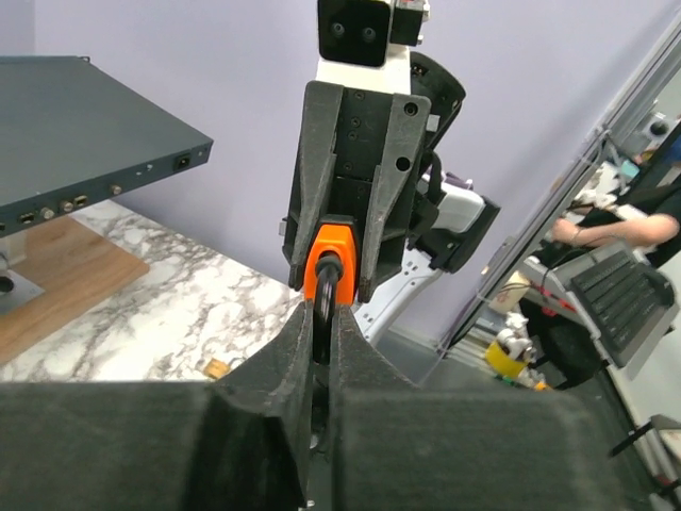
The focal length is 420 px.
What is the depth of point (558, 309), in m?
1.390
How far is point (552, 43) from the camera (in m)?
0.664
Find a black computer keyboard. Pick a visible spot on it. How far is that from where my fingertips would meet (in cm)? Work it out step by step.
Where the fingertips would meet: at (325, 313), depth ≈ 14.9 cm
Black computer keyboard: at (615, 293), depth ≈ 70.3 cm
Ahead = object depth - fingertip depth = 70.3 - 14.9 = 55.4 cm
Right of the fingertips ≈ 47.0 cm
Down from the fingertips ≈ 3.7 cm
Straight-line distance = √(ahead² + right² + down²) = √(55.4² + 47.0² + 3.7²) = 72.7 cm
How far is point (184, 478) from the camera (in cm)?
3.8
